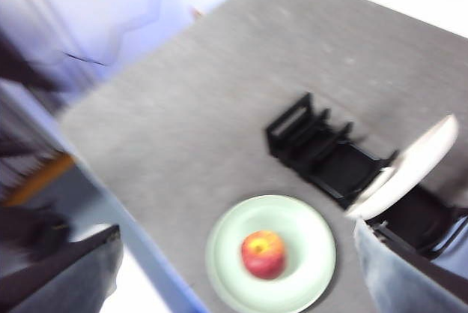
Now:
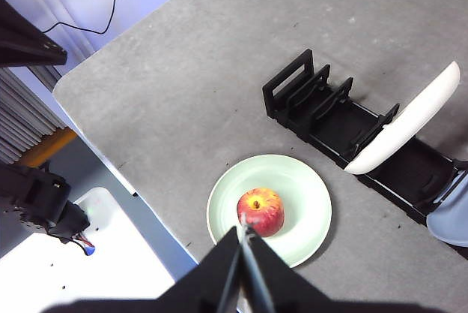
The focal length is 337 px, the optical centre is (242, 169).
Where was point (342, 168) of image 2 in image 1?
[344, 211]
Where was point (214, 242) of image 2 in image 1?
[218, 284]
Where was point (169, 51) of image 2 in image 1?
[173, 87]
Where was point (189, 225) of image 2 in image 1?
[191, 266]
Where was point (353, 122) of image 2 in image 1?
[353, 164]
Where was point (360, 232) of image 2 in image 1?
[362, 276]
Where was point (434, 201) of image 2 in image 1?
[435, 248]
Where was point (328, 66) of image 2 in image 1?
[328, 109]
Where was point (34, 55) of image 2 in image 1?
moved
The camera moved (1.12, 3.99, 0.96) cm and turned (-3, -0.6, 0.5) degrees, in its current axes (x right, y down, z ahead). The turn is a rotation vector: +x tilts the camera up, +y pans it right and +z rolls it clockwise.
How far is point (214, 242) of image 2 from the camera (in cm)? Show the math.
Same point in image 1: (218, 284)
Lens distortion: small
Corrected for the turn = (218, 284) rotated by (3, 0.6, -0.5) degrees = (223, 265)
Parallax in y = 265 - 242 = 23 px
Pixels from centre = 265 - 169 = 96 px
Depth = (focal length * move down - pixels from centre * move ahead) / parallax = (337 * 3.99 - 96 * 0.96) / 23 = (1344.63 - 92.16) / 23 = 1252.47 / 23 = 54.5 cm
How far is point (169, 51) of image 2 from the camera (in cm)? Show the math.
Same point in image 1: (173, 87)
Lens distortion: small
Corrected for the turn = (173, 87) rotated by (3, 0.6, -0.5) degrees = (175, 69)
Parallax in y = 69 - 51 = 18 px
Pixels from centre = 69 - 169 = -100 px
Depth = (focal length * move down - pixels from centre * move ahead) / parallax = (337 * 3.99 - (-100) * 0.96) / 18 = (1344.63 - (-96)) / 18 = 1440.63 / 18 = 80.0 cm
